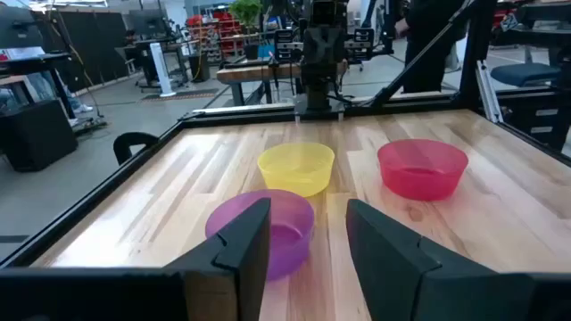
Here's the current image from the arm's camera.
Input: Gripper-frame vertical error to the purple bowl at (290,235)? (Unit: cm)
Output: 14.8 cm down.
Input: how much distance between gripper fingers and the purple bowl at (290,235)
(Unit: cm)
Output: 25.2 cm.
